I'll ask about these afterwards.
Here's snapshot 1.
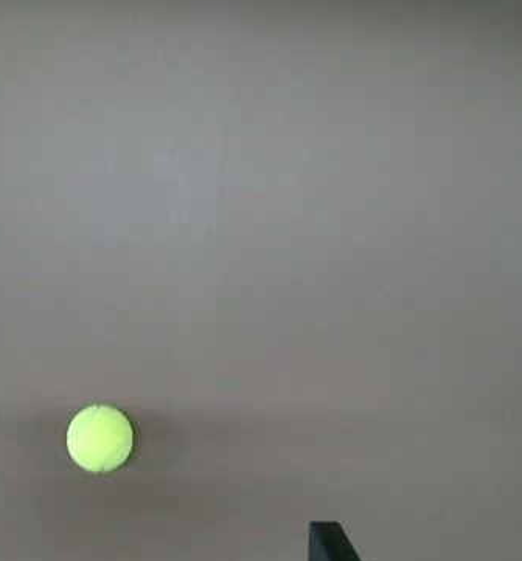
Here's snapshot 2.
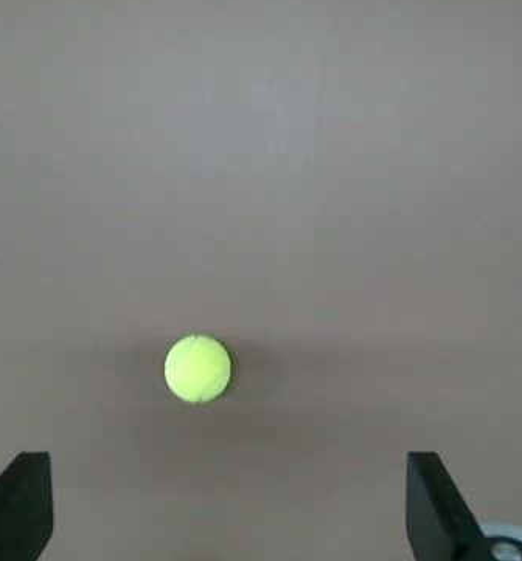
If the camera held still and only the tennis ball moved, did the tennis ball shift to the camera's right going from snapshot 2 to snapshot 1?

no

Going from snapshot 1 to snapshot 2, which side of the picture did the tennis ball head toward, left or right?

right

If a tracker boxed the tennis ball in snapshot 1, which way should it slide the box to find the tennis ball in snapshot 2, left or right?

right

